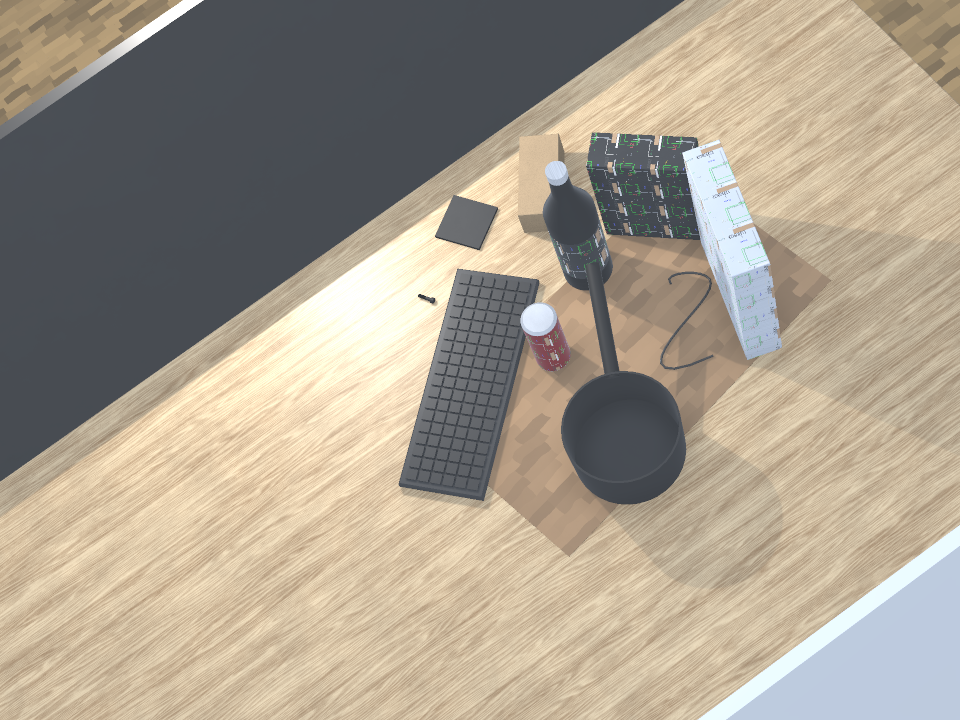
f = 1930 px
Let me know the depth of the tile at (466,222). Give it in cm.
Answer: 300 cm
What is the distance between the camera and the keyboard at (469,385) in cm?
Answer: 287 cm
If I drew a straight line from the tile at (466,222) to the keyboard at (469,385), how long would it be in cm?
Answer: 28 cm
What's the camera depth reading for the spot at pixel (474,511) in cm?
Answer: 281 cm
